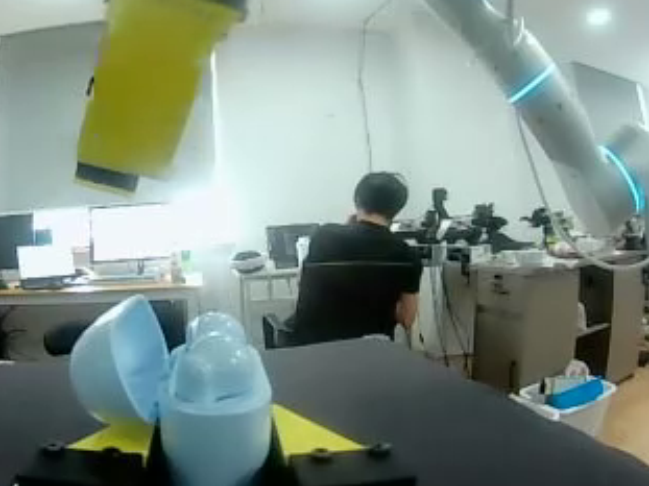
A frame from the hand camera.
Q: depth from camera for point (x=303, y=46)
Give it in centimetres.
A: The camera is 280.5 centimetres from point (x=303, y=46).
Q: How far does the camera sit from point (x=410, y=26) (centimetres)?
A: Roughly 289.9 centimetres from the viewpoint.
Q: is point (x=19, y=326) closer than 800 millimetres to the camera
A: No.
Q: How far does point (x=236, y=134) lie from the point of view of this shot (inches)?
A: It's roughly 104.1 inches from the lens.
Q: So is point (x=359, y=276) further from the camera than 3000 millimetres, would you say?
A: No.
